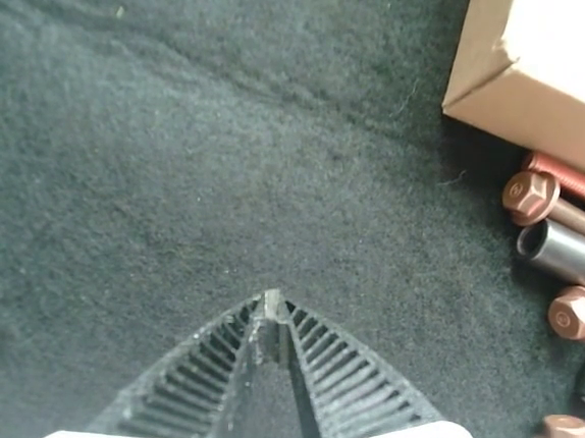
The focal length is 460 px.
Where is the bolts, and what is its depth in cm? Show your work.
Pixel: (530, 194)
Edge pixels: (510, 210), (555, 178)
Span in pixels = sqrt((555 - 510)^2 + (210 - 178)^2) = 55 px
Physical span: about 1.7 cm
Distance = focal length * physical span / span in pixels = 460 * 1.7 / 55 = 14.2 cm
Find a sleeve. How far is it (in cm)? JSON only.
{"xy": [571, 255], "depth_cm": 14.6}
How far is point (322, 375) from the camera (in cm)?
9.5
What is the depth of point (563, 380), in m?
0.155
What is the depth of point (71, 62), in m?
0.125
